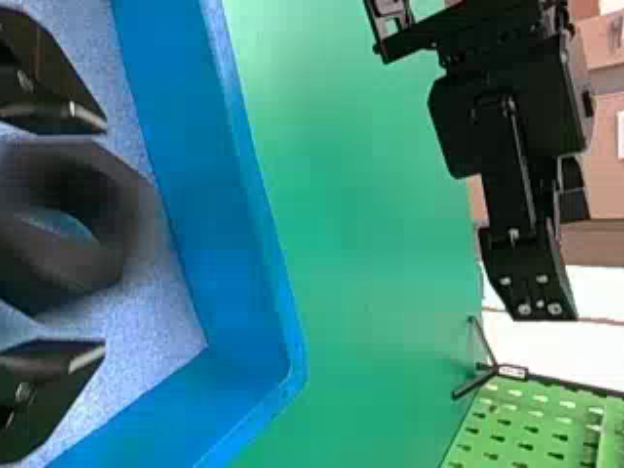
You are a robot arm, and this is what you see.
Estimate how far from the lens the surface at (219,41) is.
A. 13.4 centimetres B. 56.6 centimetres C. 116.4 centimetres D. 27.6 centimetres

D.

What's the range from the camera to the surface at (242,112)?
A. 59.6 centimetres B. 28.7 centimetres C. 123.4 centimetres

B.

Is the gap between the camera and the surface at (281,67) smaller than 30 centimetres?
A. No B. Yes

A.

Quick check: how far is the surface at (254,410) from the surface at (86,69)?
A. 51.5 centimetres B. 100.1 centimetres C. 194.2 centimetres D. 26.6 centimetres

D.

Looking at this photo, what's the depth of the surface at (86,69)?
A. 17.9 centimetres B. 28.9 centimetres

B.

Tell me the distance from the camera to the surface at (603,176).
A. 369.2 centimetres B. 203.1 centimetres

B.

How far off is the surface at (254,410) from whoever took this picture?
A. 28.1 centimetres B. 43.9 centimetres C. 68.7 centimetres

A.

